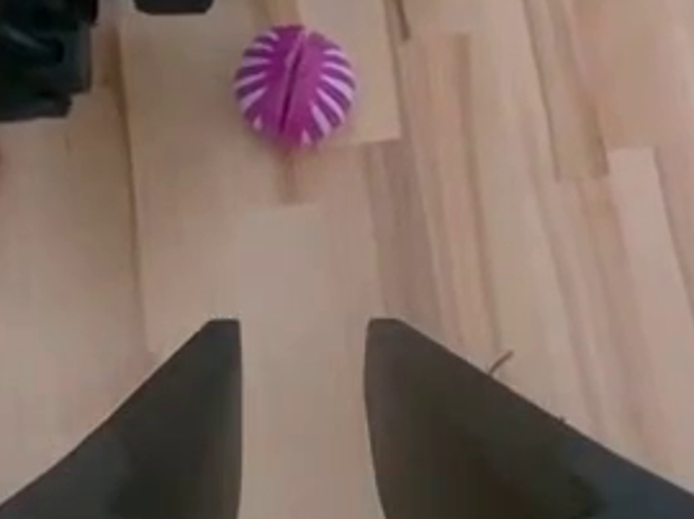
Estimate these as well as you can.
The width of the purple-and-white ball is 0.055 m.
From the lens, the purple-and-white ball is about 0.383 m away.
